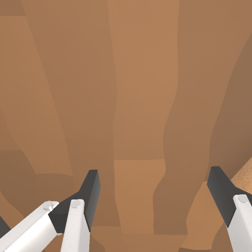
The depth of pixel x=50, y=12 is 0.12 m.
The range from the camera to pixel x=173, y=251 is 0.30 m.
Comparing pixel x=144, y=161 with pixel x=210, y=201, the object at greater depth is pixel x=210, y=201.
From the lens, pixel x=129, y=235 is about 0.28 m away.
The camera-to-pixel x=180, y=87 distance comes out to 0.14 m.
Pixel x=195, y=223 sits 0.25 m from the camera.
